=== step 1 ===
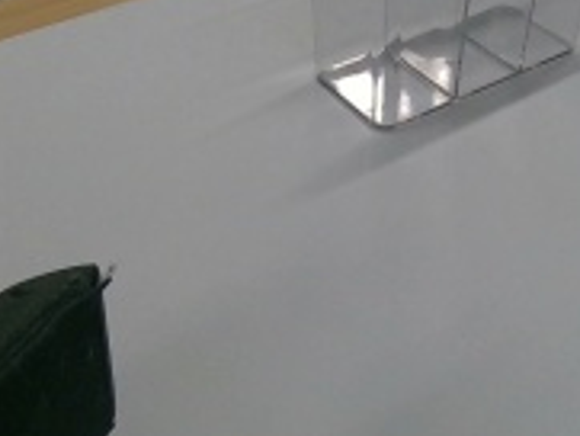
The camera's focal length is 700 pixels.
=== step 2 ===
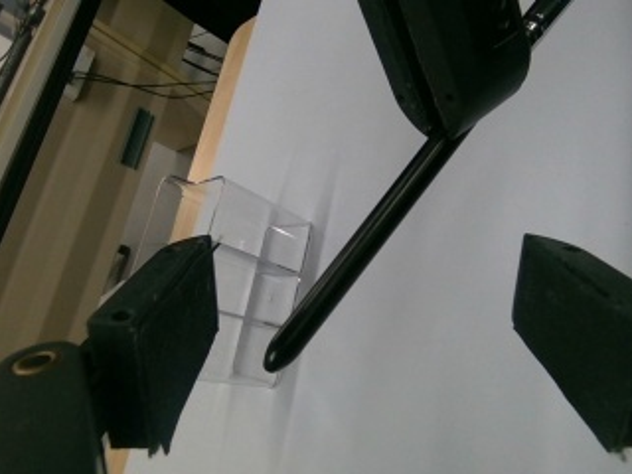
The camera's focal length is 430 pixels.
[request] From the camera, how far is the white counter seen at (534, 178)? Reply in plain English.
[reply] It's roughly 22.5 centimeters from the lens.
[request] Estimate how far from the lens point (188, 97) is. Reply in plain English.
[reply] Somewhere near 163.4 centimeters.
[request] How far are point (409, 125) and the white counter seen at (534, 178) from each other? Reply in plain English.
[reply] 10.1 centimeters or so.
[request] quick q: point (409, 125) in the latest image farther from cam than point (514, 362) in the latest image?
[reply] Yes
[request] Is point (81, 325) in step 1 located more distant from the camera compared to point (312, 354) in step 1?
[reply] No
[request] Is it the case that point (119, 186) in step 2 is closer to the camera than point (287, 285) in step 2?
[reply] No
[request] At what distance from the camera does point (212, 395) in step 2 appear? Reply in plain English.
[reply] That's 35.2 centimeters.
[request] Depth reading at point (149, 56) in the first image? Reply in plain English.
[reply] It's about 37.0 centimeters away.
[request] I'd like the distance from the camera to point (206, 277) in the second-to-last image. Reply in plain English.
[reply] Approximately 25.7 centimeters.
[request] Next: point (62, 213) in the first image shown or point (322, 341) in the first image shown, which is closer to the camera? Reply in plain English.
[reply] It looks like point (322, 341) in the first image shown is nearer.
